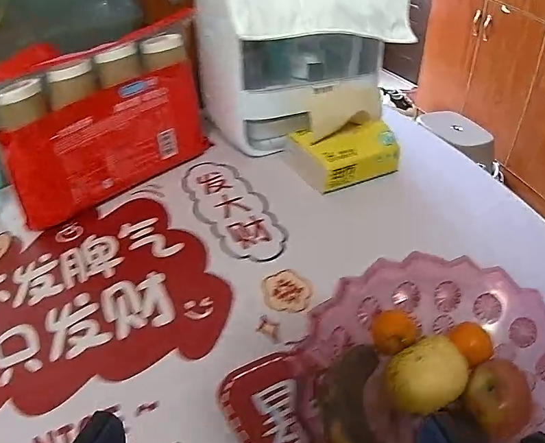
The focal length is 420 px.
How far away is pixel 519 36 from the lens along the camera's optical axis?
5.109 feet

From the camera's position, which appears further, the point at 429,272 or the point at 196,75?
the point at 196,75

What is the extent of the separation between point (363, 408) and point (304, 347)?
0.209 ft

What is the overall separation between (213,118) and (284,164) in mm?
140

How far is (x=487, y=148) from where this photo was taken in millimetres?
1409

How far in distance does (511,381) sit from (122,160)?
0.511 metres

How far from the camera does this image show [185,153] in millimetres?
608

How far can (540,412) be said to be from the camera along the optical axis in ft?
0.950

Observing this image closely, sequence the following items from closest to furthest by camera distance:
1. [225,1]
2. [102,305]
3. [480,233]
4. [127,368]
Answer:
[127,368], [102,305], [225,1], [480,233]

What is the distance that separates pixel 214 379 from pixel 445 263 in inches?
9.47

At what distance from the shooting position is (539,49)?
1490mm

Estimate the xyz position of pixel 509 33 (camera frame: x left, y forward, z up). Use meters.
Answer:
(-1.071, 1.600, 0.926)

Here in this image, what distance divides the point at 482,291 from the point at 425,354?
0.379 feet

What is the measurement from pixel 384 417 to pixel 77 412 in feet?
0.898

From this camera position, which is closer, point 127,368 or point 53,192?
point 127,368

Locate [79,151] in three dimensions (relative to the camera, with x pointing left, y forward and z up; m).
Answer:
(0.238, 0.487, 0.097)

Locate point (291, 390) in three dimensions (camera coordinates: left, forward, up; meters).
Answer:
(-0.017, 0.345, -0.146)

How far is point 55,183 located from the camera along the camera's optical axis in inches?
18.95

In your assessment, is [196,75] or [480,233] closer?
[480,233]

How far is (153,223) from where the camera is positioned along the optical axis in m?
0.516

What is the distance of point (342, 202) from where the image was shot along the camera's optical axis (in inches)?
21.61

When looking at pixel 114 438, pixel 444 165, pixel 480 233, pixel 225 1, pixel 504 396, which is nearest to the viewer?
pixel 114 438

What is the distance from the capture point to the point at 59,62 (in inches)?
17.74
